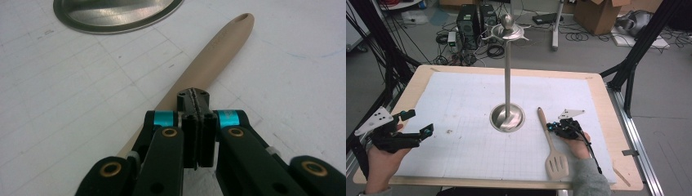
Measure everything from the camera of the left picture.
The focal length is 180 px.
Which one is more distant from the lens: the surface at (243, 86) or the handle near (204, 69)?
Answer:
It's the surface at (243, 86).
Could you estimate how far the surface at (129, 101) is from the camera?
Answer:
12.4 centimetres from the camera.
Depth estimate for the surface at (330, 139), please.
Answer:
The surface at (330, 139) sits about 10.4 centimetres away.
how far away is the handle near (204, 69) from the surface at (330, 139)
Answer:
About 8.5 centimetres.
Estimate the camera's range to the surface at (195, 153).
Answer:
Maybe 7.5 centimetres.
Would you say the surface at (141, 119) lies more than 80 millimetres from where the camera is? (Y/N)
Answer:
Y.
